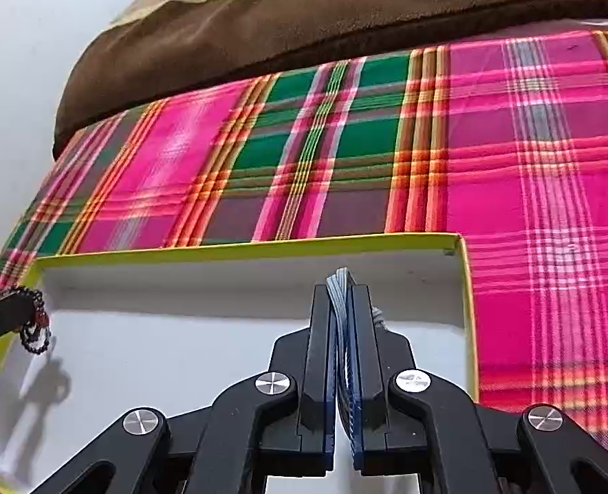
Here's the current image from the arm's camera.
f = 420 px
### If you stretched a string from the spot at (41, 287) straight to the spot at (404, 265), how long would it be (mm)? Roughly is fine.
That's roughly 253 mm.

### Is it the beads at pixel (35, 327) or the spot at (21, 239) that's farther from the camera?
The spot at (21, 239), by depth.

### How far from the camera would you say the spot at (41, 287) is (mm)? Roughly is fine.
Approximately 266 mm.

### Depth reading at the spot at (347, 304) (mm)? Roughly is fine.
The spot at (347, 304) sits about 109 mm away.

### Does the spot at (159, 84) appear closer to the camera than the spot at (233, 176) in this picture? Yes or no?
No

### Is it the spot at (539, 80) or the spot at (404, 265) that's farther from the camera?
That would be the spot at (539, 80).

